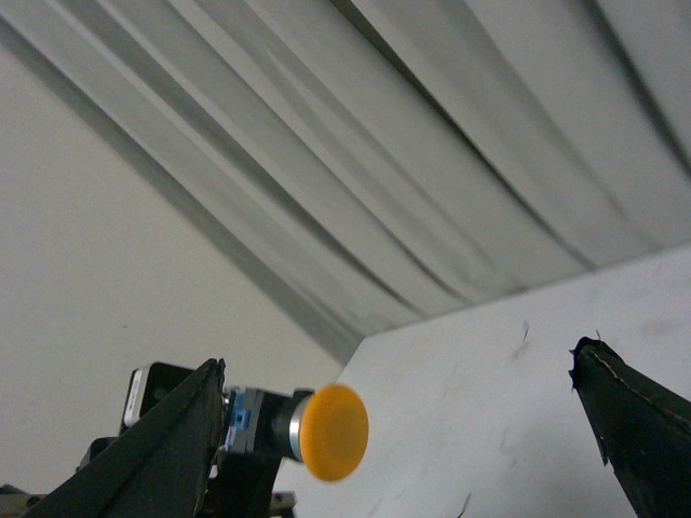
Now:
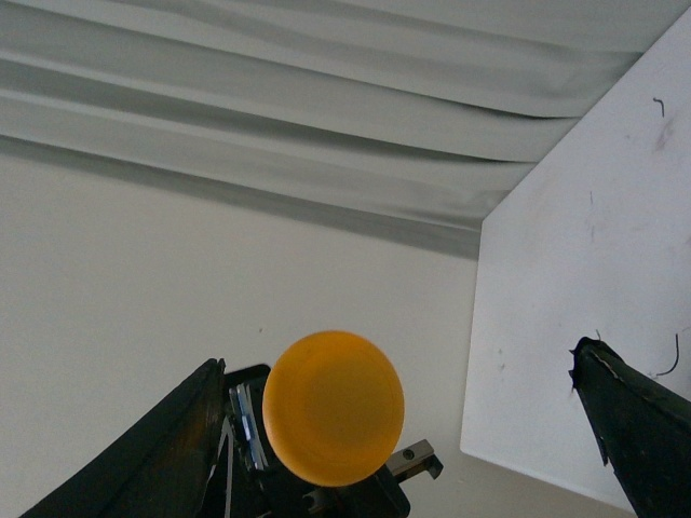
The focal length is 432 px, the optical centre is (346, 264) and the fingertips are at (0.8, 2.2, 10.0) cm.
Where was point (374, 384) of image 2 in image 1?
[360, 430]
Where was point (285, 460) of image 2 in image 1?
[307, 456]
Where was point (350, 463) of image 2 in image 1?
[339, 471]
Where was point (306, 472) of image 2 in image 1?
[315, 469]
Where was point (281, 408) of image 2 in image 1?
[315, 424]
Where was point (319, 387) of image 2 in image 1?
[336, 419]
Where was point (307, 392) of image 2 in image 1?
[330, 419]
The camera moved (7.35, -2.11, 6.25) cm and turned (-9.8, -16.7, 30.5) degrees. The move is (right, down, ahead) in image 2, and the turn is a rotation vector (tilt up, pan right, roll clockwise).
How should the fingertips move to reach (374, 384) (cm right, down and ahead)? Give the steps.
In image 1: (360, 430)
Lens distortion: small
Corrected for the turn = (360, 430) rotated by (9.8, 16.7, -30.5) degrees = (550, 298)
Shift in x = 550 - 374 = 176 px
Pixels from centre = 550 - 346 = 204 px
Depth = (focal length * move right - pixels from centre * move ahead) / shift = (432 * 7.35 - 204 * 6.25) / 176 = (3175.2 - 1275) / 176 = 1900.2 / 176 = 10.8 cm
Right of the camera = (x - centre x) * depth / focal length = (374 - 346) * 10.8 / 432 = 0.7 cm
Down from the camera = (y - centre y) * depth / focal length = (384 - 264) * 10.8 / 432 = 3.0 cm
Offset = (right, down, depth) - fingertips = (0.7, 3.0, 10.8) - (0.8, 2.2, 10.0) = (-0.1, 0.8, 0.8) cm
Between the fingers? maybe
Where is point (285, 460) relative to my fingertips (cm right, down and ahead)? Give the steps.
In image 1: (307, 456)
Lens distortion: small
Corrected for the turn = (307, 456) rotated by (9.8, 16.7, -30.5) degrees = (511, 343)
Shift in x = 511 - 285 = 226 px
Pixels from centre = 511 - 346 = 165 px
Depth = (focal length * move right - pixels from centre * move ahead) / shift = (432 * 7.35 - 165 * 6.25) / 226 = (3175.2 - 1031.25) / 226 = 2143.95 / 226 = 9.5 cm
Right of the camera = (x - centre x) * depth / focal length = (285 - 346) * 9.5 / 432 = -1.3 cm
Down from the camera = (y - centre y) * depth / focal length = (460 - 264) * 9.5 / 432 = 4.3 cm
Offset = (right, down, depth) - fingertips = (-1.3, 4.3, 9.5) - (0.8, 2.2, 10.0) = (-2.1, 2.1, -0.5) cm
Between the fingers? maybe
